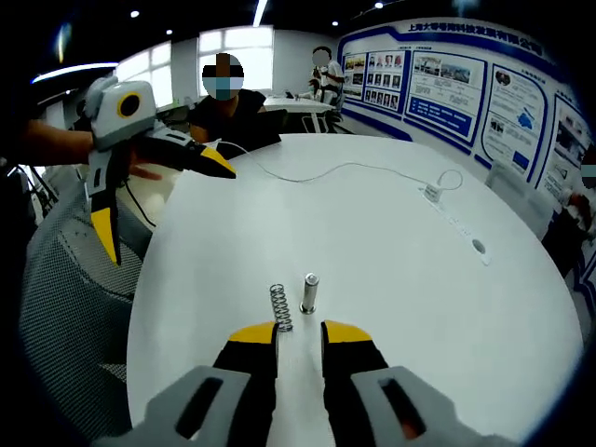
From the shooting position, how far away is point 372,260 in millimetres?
252

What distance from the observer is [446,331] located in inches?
6.54

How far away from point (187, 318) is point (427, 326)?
27.4cm

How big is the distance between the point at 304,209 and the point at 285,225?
54 mm

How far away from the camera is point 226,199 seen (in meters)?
0.346

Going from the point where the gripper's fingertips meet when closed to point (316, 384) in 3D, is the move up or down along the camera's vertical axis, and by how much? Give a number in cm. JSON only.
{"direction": "down", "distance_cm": 7.6}

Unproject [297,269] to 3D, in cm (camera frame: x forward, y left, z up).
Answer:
(23.8, 0.5, -4.7)

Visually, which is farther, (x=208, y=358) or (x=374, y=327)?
(x=374, y=327)

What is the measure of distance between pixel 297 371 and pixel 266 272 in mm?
122

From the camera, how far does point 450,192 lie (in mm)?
448

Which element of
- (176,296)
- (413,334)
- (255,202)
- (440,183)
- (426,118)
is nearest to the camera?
(413,334)

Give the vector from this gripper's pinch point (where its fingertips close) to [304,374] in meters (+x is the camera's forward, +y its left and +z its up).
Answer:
(0.019, 0.001, -0.069)

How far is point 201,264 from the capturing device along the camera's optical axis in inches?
9.11

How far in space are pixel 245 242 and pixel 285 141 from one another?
493 millimetres

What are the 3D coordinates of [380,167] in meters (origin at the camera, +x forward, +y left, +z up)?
(0.507, -0.224, 0.181)

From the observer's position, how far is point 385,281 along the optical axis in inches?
8.91

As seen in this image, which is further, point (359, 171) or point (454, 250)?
point (359, 171)

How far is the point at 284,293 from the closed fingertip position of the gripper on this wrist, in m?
0.080

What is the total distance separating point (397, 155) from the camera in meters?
0.624

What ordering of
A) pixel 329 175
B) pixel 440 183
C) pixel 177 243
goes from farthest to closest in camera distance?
pixel 440 183 > pixel 329 175 > pixel 177 243

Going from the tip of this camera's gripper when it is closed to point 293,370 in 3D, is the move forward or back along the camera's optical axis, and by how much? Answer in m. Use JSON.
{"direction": "forward", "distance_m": 0.022}

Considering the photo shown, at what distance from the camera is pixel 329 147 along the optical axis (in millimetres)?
599

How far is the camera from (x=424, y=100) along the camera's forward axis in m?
1.704

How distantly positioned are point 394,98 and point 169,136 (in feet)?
10.334

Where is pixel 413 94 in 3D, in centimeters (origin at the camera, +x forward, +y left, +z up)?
(183.6, -149.0, 182.1)

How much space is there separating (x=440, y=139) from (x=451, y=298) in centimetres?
239.7

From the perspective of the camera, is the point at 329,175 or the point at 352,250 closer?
the point at 352,250
